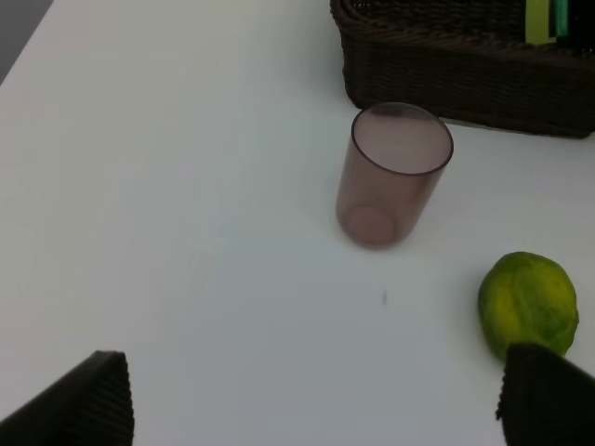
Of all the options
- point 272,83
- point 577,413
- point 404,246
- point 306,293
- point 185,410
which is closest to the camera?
point 577,413

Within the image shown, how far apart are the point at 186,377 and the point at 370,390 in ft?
0.389

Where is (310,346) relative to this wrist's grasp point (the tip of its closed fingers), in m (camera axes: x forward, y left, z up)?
(0.258, -0.002, -0.050)

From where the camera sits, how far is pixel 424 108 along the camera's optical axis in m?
0.515

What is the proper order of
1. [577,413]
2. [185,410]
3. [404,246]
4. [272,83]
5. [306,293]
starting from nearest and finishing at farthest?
1. [577,413]
2. [185,410]
3. [306,293]
4. [404,246]
5. [272,83]

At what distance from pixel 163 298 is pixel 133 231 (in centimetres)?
6.2

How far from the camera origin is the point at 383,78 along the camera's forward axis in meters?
0.489

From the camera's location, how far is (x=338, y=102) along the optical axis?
529mm

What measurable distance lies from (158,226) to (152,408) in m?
0.138

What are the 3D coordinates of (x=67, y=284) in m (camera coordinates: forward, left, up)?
(0.390, 0.162, -0.040)

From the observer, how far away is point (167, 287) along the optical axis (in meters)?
0.397

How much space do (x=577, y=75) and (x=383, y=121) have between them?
0.609 ft

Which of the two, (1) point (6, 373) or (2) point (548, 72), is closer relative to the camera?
(1) point (6, 373)

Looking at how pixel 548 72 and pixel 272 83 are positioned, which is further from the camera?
pixel 272 83

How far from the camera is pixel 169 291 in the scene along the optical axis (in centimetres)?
39.6

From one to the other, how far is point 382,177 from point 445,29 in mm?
298

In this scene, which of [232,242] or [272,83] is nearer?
[232,242]

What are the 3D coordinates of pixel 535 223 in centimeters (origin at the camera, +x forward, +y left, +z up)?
(46.9, -19.2, 0.3)

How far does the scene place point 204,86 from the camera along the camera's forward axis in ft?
1.708

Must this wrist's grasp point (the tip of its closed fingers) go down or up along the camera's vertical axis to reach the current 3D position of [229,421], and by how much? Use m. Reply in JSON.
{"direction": "down", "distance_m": 0.089}

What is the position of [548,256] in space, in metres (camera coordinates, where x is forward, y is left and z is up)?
(0.448, -0.194, -0.023)

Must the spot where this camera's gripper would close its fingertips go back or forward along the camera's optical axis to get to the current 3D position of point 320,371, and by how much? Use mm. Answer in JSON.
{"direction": "forward", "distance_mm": 248}

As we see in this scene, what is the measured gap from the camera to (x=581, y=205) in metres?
0.486

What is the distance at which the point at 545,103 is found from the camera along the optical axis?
1.616 ft

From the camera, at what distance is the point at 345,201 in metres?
0.410

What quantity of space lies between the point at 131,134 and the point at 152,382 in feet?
0.718

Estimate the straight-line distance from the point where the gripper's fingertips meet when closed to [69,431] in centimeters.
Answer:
5.2
